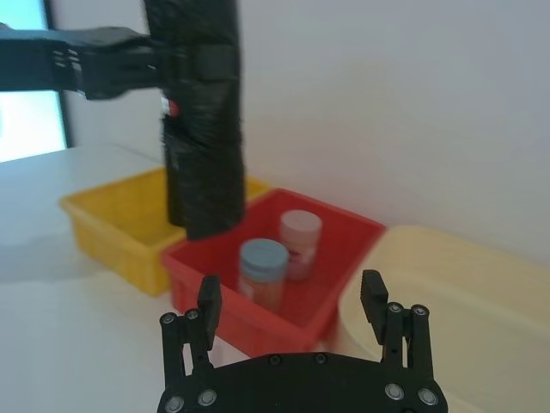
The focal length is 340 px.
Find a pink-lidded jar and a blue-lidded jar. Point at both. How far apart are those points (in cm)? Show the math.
Pink-lidded jar: pixel (301, 225), depth ≈ 40.7 cm
Blue-lidded jar: pixel (264, 257), depth ≈ 34.0 cm
Gap across the image ≈ 5.0 cm
Depth gap = 40.7 - 34.0 = 6.7 cm
Straight-line distance = √(gap across the image² + depth gap²) = √(5.0² + 6.7²) = 8.4 cm
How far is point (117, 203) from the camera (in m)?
0.493
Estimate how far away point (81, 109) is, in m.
0.855
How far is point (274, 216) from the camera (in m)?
0.530
